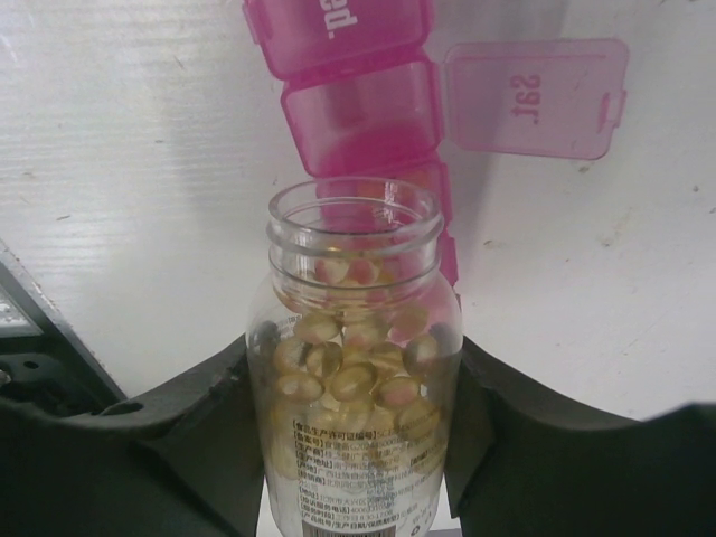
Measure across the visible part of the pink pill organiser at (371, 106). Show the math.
Physical size ≈ 7.9 cm
Edges: (278, 78), (607, 147)
Size in pixels = √((607 − 278)² + (147 − 78)²) = 336 px
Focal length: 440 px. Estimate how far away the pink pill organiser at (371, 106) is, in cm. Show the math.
Distance = focal length × physical size / size in pixels = 440 × 7.9 / 336 = 10.3 cm
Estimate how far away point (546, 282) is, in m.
0.192
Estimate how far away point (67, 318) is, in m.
0.191
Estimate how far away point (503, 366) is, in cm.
9.9
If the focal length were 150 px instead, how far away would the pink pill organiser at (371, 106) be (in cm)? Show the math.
Distance = focal length × physical size / size in pixels = 150 × 7.9 / 336 = 3.5 cm
